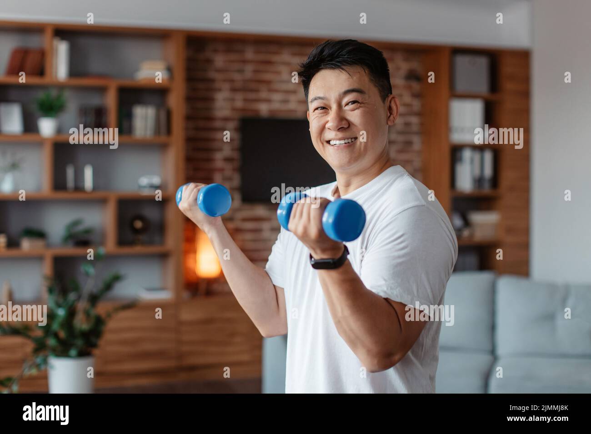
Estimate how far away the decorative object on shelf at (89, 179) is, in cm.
359.0
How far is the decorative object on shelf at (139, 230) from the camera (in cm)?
368.0
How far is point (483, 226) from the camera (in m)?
4.16
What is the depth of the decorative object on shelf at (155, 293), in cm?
362.9
